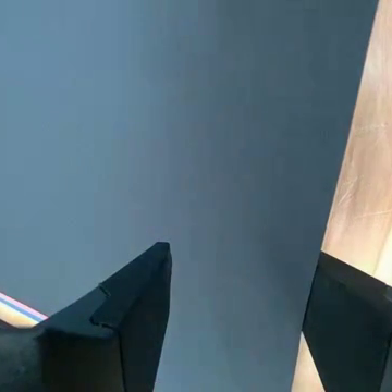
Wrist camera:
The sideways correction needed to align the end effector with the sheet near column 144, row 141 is four centimetres to the left.
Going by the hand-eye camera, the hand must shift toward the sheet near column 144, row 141 up.
